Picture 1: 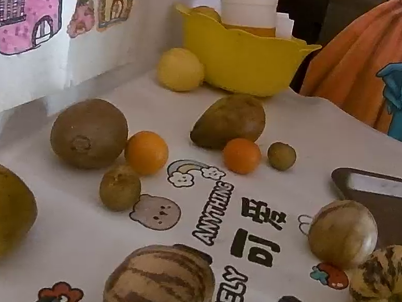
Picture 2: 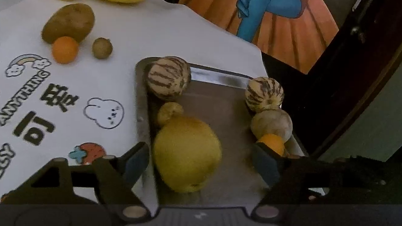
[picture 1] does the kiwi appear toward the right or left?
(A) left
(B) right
A
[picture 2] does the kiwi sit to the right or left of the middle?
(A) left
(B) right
A
